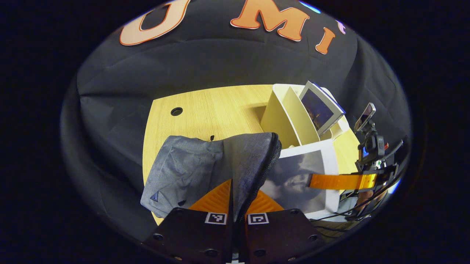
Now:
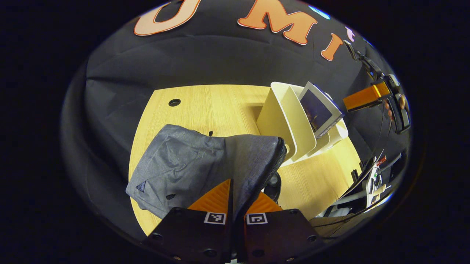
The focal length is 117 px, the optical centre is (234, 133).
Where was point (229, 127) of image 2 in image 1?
[234, 131]
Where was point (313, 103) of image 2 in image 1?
[314, 103]
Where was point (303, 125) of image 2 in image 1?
[305, 124]
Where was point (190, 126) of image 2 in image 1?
[196, 134]
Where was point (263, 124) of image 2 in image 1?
[267, 125]
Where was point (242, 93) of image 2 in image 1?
[242, 95]
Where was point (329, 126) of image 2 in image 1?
[331, 124]
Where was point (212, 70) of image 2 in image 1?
[210, 75]
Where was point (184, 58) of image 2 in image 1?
[180, 65]
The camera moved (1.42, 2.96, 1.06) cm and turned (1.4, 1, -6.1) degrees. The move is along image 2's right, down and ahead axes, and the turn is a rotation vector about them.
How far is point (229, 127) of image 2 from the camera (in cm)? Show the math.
Match in image 1: (234, 131)
Lens distortion: small
Without the rotation = (234, 131) rotated by (-1.4, -1, 6.1) degrees = (232, 134)
Parallax in y = 134 - 127 = 7 px, too small to triangulate
Depth ≈ 45.2 cm
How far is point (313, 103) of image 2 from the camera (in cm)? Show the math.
Match in image 1: (314, 103)
Lens distortion: too large to triangulate
Depth ≈ 30.5 cm
